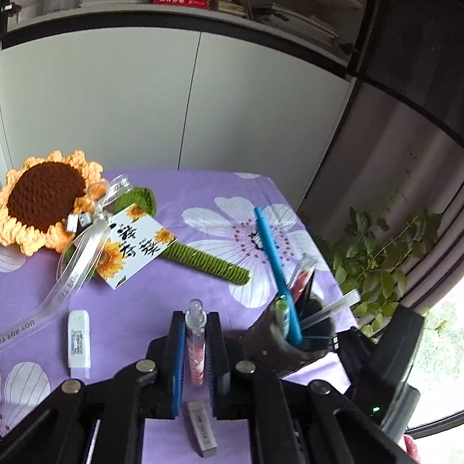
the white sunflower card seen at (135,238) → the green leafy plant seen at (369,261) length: 57 centimetres.
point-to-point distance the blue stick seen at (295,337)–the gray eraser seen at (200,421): 12 centimetres.
